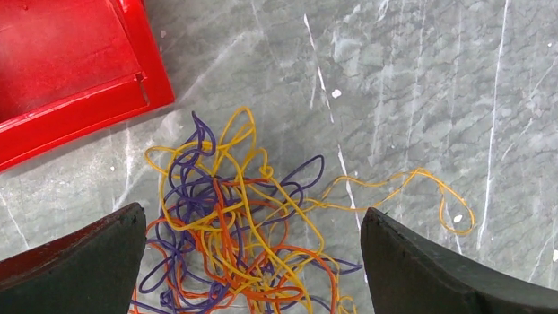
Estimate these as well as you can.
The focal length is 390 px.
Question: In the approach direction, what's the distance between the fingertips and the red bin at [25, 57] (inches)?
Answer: 4.8 in.

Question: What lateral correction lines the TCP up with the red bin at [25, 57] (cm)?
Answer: 14.6 cm to the left.

